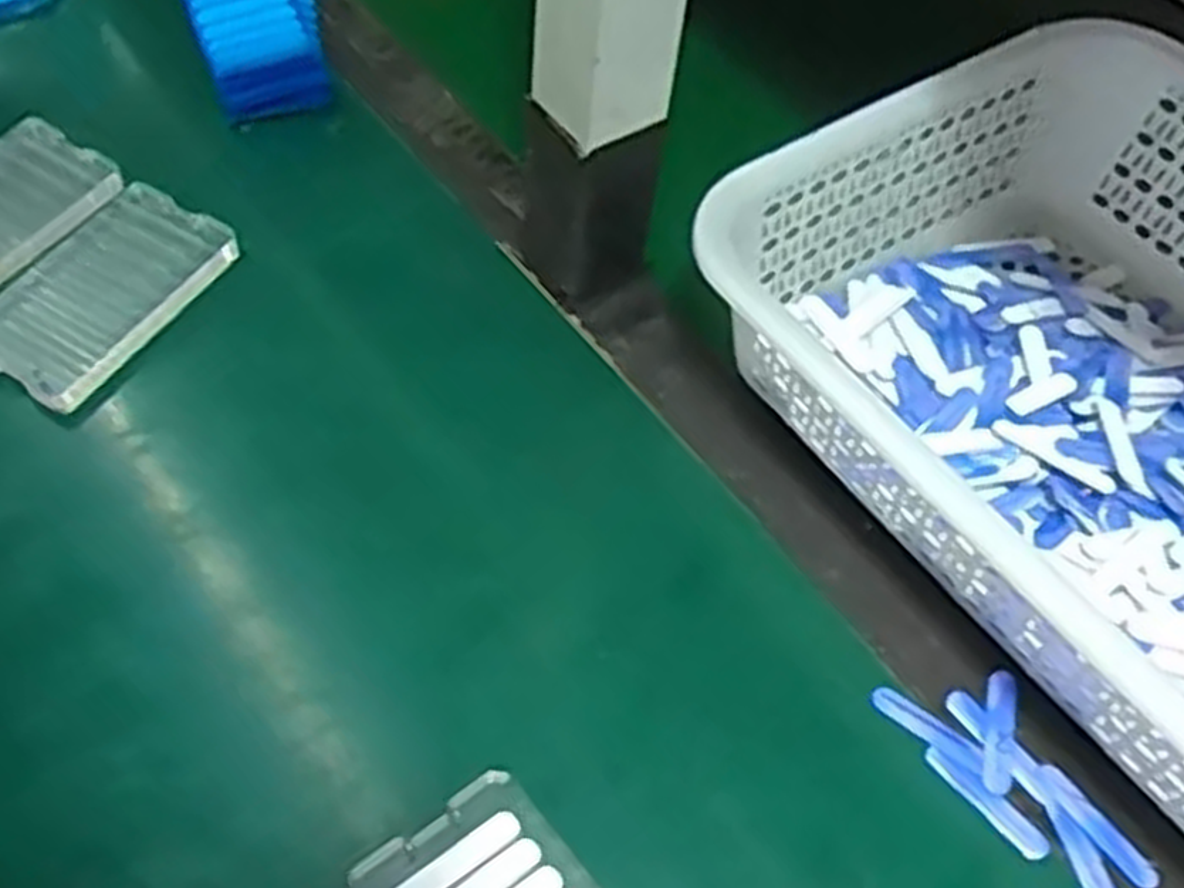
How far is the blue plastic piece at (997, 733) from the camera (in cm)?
42.3
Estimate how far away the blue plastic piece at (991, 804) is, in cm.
41.1
